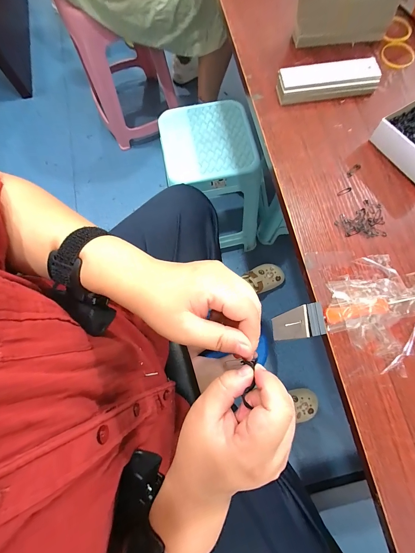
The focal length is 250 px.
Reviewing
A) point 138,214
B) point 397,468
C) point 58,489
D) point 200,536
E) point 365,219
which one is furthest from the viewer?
point 138,214

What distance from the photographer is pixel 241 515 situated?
34.1 centimetres

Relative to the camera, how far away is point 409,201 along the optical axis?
0.288 metres

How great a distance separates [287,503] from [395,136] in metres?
0.490

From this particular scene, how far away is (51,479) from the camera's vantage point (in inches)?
5.71

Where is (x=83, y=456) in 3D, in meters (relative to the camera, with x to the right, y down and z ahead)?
(-0.083, 0.122, 0.167)

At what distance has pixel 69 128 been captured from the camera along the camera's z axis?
1374 millimetres

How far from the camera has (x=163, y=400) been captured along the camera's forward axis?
0.327 m

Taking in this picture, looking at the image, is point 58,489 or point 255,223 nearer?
point 58,489

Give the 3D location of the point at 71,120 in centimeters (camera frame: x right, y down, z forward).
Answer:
(-72.8, -83.2, 137.2)

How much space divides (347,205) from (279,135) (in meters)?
0.130

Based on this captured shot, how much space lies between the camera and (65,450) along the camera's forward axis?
0.521 feet

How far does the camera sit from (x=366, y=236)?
275 mm

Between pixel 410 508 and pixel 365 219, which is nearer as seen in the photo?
pixel 410 508

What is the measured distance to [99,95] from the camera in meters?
1.078

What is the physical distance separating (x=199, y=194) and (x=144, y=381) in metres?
0.302

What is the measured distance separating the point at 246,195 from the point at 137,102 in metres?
1.133

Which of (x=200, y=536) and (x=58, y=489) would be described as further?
(x=200, y=536)

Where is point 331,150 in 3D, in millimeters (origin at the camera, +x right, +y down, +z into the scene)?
(157, -158, 313)

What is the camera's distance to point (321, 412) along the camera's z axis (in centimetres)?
98.1

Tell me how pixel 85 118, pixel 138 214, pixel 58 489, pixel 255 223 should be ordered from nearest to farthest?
pixel 58 489 → pixel 138 214 → pixel 255 223 → pixel 85 118

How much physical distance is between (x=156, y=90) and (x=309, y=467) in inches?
74.56

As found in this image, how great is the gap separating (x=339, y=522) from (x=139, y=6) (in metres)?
1.837
